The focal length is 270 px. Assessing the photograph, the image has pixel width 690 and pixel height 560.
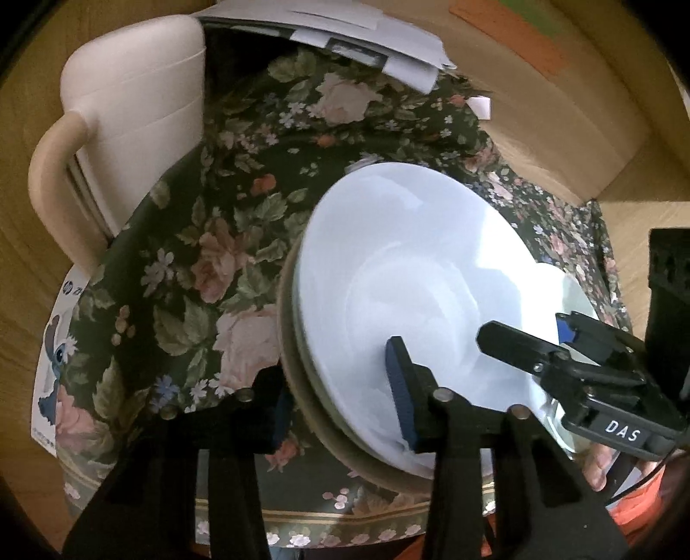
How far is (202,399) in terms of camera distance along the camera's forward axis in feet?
0.380

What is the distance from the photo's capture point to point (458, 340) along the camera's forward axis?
0.144 m

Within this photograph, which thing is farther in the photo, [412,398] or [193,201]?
[193,201]

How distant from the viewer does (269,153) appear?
0.218 m

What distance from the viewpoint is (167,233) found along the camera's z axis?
0.114m

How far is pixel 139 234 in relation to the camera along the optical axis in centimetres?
9.3

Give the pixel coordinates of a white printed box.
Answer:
(56,345)

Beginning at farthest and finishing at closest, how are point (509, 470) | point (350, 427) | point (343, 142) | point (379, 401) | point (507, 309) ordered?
point (343, 142) → point (507, 309) → point (379, 401) → point (350, 427) → point (509, 470)

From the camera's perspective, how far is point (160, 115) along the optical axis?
80mm

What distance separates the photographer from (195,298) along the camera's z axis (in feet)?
0.485

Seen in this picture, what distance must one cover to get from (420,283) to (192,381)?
14.4cm

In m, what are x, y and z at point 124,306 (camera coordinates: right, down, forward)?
(-0.099, 0.013, 0.088)

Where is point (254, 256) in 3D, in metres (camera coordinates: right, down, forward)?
(-0.057, -0.014, 0.160)

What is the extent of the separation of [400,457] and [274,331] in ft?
0.300

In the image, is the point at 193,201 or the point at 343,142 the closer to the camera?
the point at 193,201

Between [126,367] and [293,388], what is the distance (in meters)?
0.087

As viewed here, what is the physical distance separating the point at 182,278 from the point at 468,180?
1.079ft

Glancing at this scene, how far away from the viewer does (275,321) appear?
0.140m
